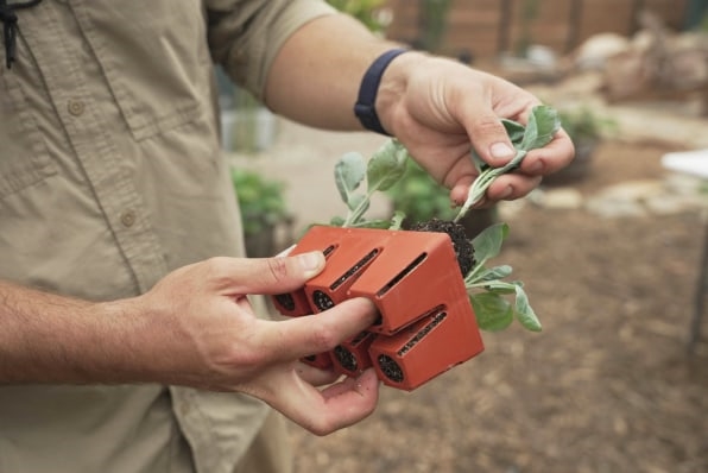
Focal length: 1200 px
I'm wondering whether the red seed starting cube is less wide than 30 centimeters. Yes.
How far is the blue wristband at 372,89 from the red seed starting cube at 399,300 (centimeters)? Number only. 27.6
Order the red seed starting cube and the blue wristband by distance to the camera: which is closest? red seed starting cube
